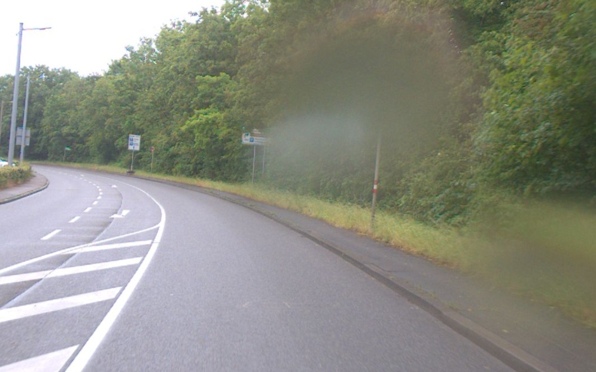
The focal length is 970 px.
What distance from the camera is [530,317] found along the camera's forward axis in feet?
32.1

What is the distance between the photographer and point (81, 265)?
49.7 feet

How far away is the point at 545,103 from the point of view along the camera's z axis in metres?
13.7

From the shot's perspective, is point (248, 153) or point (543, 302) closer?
point (543, 302)

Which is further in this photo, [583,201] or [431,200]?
[431,200]

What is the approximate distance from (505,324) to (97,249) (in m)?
10.3

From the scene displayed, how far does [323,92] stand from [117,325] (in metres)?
27.5

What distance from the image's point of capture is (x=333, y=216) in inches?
1092

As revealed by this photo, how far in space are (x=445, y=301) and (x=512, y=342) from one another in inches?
96.5

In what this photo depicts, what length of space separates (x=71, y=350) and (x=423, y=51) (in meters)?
23.6

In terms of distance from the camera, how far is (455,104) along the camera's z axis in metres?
25.2

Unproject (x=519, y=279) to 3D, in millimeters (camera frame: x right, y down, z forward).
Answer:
(2738, 1104, 12149)

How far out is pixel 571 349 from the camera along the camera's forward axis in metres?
8.04

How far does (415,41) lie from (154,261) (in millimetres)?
17557

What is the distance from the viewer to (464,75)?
26.5 meters

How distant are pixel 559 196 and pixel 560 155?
1.84 metres

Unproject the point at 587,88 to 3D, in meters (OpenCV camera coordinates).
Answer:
(3.96, -1.27, 13.36)

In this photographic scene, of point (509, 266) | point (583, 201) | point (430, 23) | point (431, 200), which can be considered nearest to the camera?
point (509, 266)

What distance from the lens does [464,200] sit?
2239cm

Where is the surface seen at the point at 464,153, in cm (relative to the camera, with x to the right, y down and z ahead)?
(376, -72, 2215)

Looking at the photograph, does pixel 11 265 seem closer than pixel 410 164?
Yes

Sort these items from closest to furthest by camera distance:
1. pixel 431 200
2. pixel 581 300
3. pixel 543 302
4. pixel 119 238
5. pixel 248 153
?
pixel 581 300
pixel 543 302
pixel 119 238
pixel 431 200
pixel 248 153

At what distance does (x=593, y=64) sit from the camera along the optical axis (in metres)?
13.7
